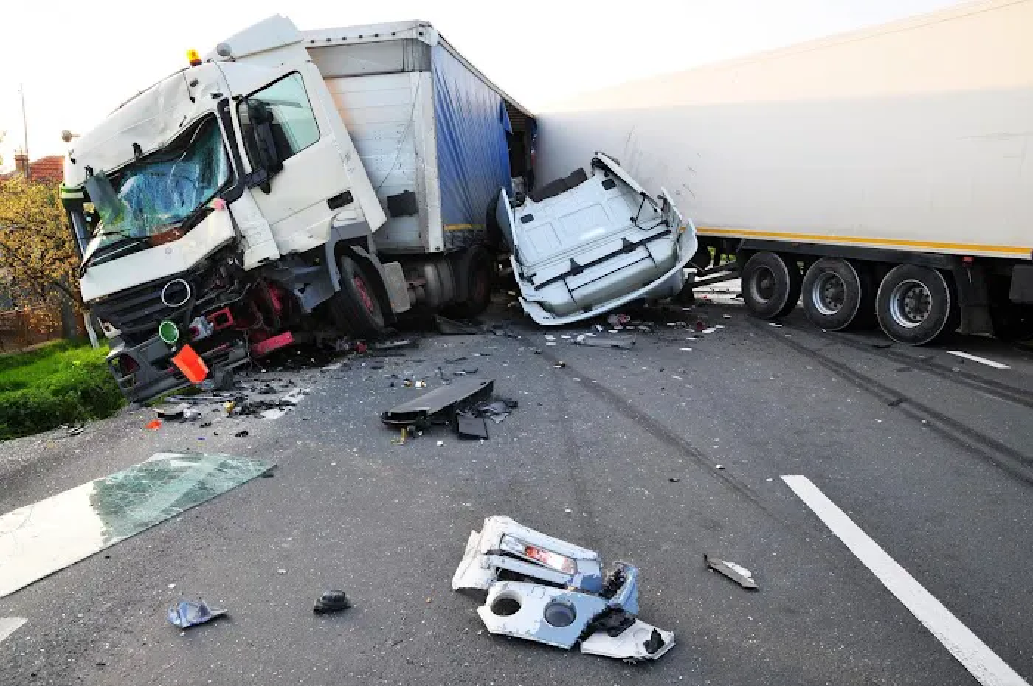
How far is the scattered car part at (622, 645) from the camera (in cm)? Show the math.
Endpoints: (581, 642), (675, 642)
True size ~ 35.4 cm
Size in the image = 675 - 581 = 94 px
Focal length ~ 740 px
Depth = focal length * true size / size in the image = 740 * 35.4 / 94 = 278.7 cm
